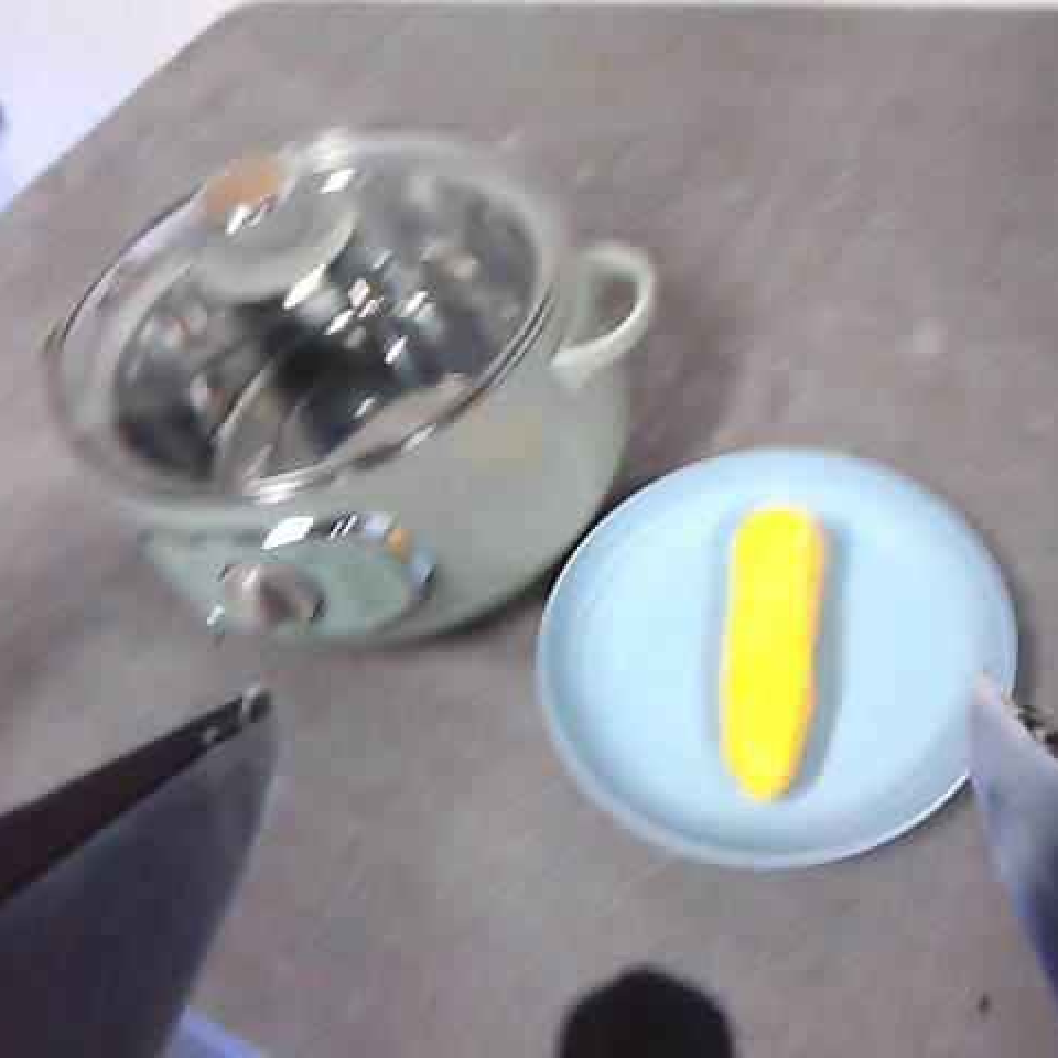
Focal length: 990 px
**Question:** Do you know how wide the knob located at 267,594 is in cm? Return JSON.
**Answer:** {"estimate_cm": 4.4}

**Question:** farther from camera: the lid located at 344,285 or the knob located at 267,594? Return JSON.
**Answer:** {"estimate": "lid"}

